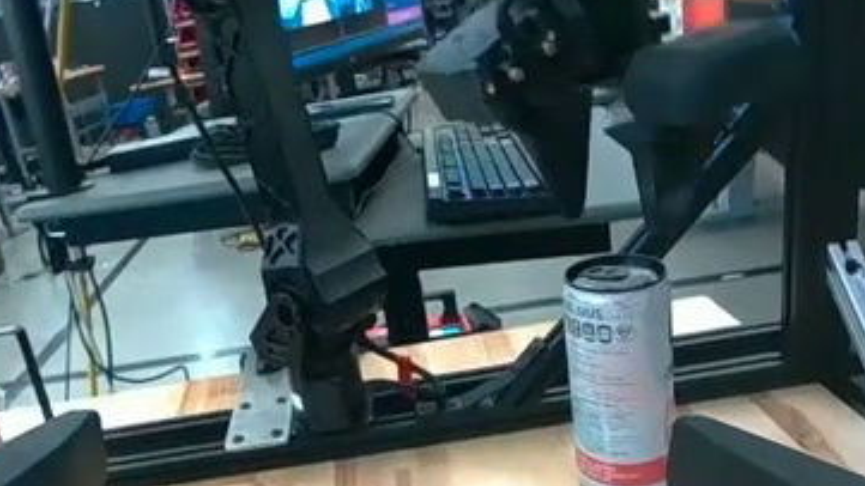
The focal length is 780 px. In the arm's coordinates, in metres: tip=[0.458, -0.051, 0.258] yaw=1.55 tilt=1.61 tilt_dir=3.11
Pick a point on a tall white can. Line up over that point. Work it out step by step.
Tall white can: pixel (617, 393)
Where the gripper would land: below the picture
Error right in the picture ≈ 0.133 m
Error up in the picture ≈ 0.298 m
Picture right, in the arm's axes = (cos(yaw), sin(yaw)) = (cos(1.55), sin(1.55)) = (0.021, 1.000)
Picture up, in the arm's axes = (-sin(yaw), cos(yaw)) = (-1.000, 0.021)
Move = error right · picture right + error up · picture up = 0.133 · (0.021, 1.000) + 0.298 · (-1.000, 0.021) = (-0.295, 0.139) m
Target = tip + move = (0.458, -0.051) + (-0.295, 0.139) = (0.163, 0.088) m
Distance to move = √((-0.295)² + 0.139²) = 0.326 m
Already lined up (within 0.02 m)? 0.326 ≥ 0.02, so no
